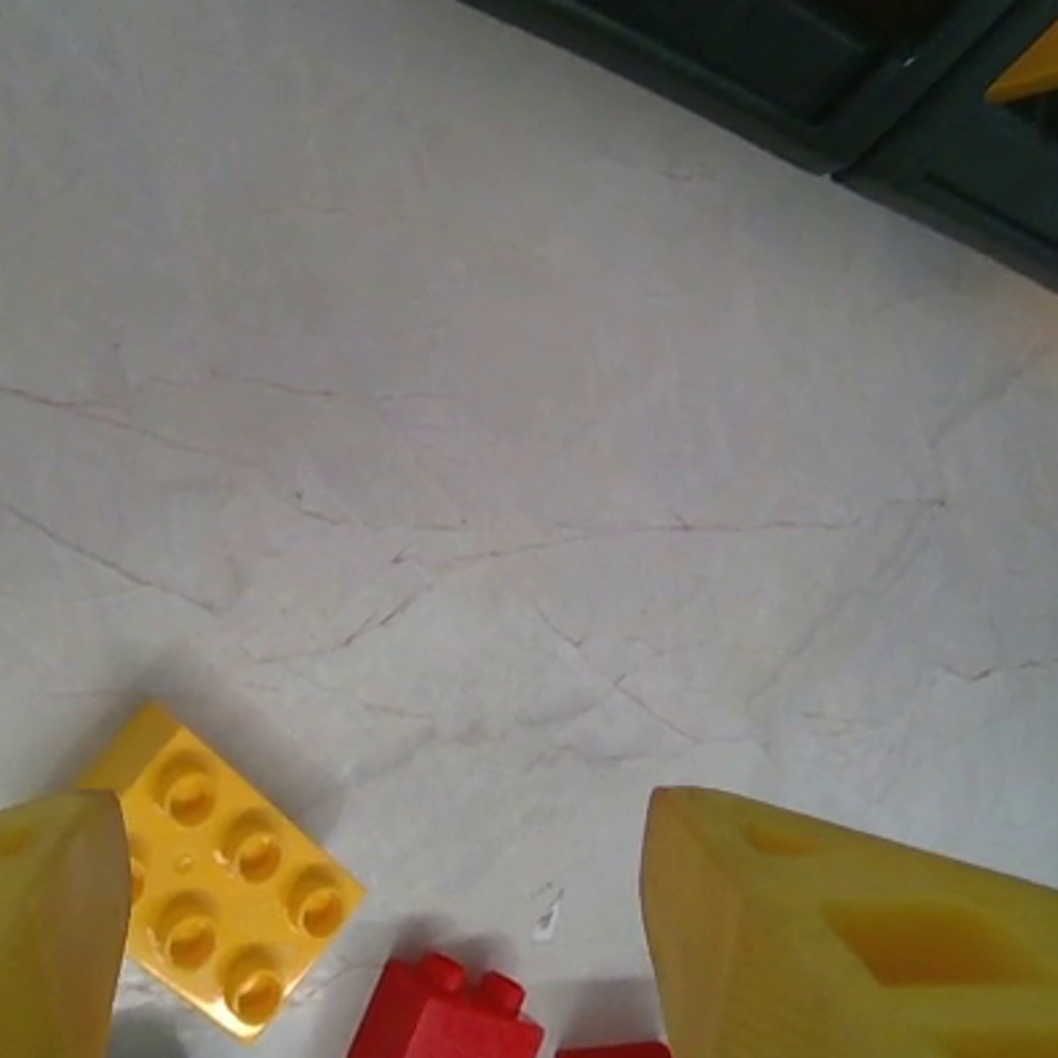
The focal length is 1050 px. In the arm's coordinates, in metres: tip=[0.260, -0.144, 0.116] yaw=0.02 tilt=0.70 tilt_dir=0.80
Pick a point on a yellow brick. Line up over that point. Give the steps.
Yellow brick: pixel (223, 899)
Where the gripper would land: (84, 668)
Offset right in the picture: about 0.016 m
Offset up in the picture: about -0.036 m
Picture right, in the arm's axes = (cos(yaw), sin(yaw)) = (cos(0.02), sin(0.02)) = (1.000, 0.020)
Picture up, in the arm's axes = (-sin(yaw), cos(yaw)) = (-0.020, 1.000)
Move = offset right * picture right + offset up * picture up = 0.016 * (1.000, 0.020) + (-0.036) * (-0.020, 1.000) = (0.017, -0.036) m
Goal = tip + move = (0.260, -0.144) + (0.017, -0.036) = (0.277, -0.180) m
Distance to move = sqrt(0.017^2 + (-0.036)^2) = 0.040 m
Lined up already (within 0.02 m)? 0.040 >= 0.02, so no
